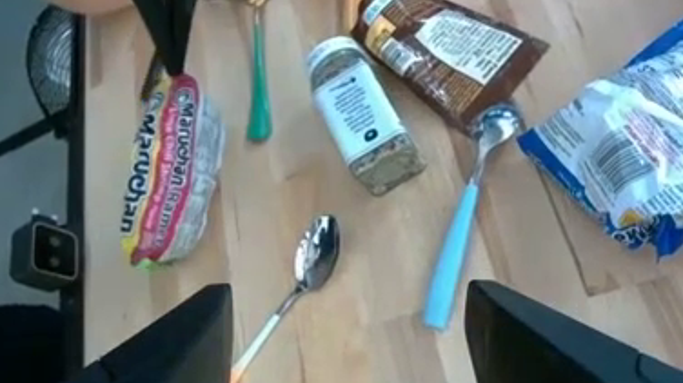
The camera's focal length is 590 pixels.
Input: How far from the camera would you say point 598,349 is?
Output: around 0.078 meters
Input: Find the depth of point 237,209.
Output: around 0.447 meters
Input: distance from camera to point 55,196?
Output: around 1.817 meters
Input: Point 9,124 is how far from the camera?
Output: around 2.080 meters
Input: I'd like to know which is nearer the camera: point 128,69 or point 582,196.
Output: point 582,196
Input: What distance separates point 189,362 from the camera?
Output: around 0.075 meters
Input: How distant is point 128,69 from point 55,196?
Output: around 1.443 meters
